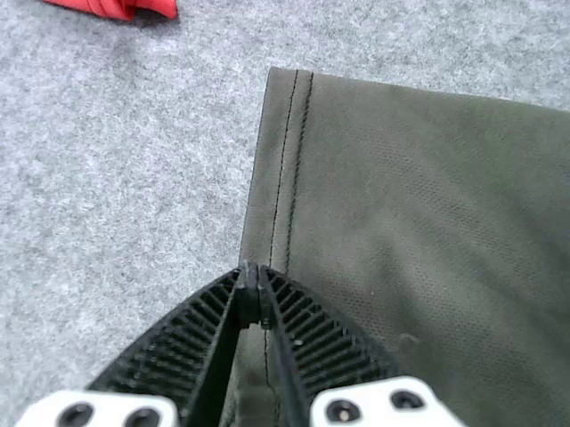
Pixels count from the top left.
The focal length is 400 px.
Ranking the spot at (516, 76) and the spot at (267, 345) by depth, the farther comes out as the spot at (516, 76).
The direct distance between the spot at (478, 26) and the spot at (315, 235) works out to 5 inches.
The estimated depth of the spot at (321, 171) from the camera is 6 inches.
The spot at (142, 412) appears at a camera distance of 3 inches.
The photo places the spot at (172, 108) at a depth of 7 inches.
For the spot at (478, 26) versus the spot at (315, 235), closer to the camera is the spot at (315, 235).
Between the spot at (267, 345) and the spot at (172, 108), the distance is 5 inches.
